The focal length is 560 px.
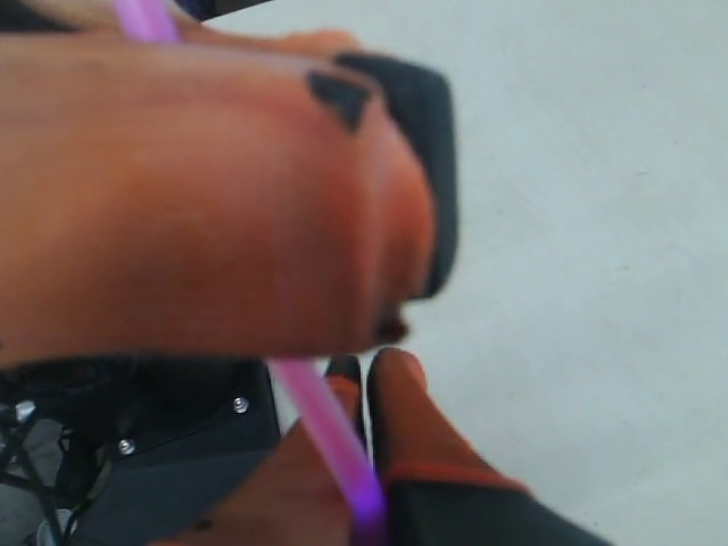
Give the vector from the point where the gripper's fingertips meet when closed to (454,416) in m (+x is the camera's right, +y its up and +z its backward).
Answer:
(0.053, -0.064, -0.212)

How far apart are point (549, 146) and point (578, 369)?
7.32 inches

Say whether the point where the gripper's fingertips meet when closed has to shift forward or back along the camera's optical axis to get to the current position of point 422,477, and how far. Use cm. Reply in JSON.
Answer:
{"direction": "back", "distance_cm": 4.6}

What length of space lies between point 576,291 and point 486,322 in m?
0.06

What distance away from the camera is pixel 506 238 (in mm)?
398

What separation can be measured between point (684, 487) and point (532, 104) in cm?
30.4

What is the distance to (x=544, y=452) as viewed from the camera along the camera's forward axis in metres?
0.31

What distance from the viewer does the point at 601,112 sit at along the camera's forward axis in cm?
45.0

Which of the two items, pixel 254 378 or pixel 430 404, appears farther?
pixel 254 378

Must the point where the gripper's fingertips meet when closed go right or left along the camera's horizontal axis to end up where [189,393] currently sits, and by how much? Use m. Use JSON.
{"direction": "left", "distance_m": 0.107}

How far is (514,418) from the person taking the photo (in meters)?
0.33

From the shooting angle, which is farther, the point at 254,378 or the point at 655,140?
the point at 655,140

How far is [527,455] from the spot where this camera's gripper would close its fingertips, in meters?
0.23

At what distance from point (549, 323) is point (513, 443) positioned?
8.0 centimetres

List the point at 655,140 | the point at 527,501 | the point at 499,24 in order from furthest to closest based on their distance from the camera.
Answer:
1. the point at 499,24
2. the point at 655,140
3. the point at 527,501

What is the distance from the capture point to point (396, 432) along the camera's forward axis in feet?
0.28

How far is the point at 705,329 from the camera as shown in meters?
0.33

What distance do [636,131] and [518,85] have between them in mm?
105

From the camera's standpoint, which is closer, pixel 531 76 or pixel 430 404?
pixel 430 404

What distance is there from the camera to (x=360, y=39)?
567 mm

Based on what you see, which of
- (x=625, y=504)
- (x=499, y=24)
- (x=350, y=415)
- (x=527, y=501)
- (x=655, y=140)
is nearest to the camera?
(x=527, y=501)

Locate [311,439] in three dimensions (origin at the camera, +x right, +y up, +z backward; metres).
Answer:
(-0.008, -0.028, -0.083)

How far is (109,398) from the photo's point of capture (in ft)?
1.07

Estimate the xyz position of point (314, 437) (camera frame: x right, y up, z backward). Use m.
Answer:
(-0.007, -0.027, -0.082)

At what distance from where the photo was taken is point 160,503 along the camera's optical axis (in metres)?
0.32

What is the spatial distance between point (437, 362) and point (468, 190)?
0.14 meters

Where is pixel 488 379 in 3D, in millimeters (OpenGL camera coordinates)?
(77, -78, -341)
